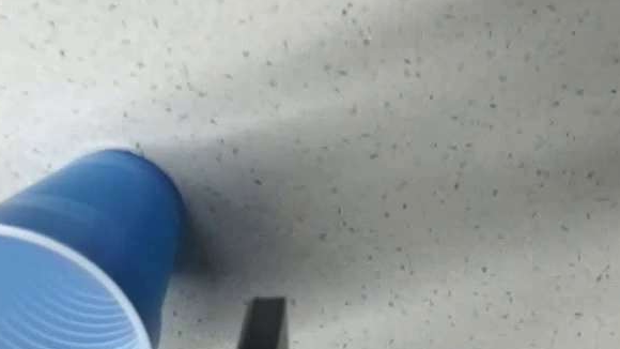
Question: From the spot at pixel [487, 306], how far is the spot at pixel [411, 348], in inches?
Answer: 1.6 inches or so.

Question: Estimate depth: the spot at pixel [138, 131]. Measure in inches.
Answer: That's 13.1 inches.

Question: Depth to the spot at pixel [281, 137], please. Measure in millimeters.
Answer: Around 327 millimeters.

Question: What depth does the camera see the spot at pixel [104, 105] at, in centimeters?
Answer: I'd estimate 33.0 centimeters.

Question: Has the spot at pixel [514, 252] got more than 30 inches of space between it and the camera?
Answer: No.

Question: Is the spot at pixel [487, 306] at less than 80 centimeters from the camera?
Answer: Yes.

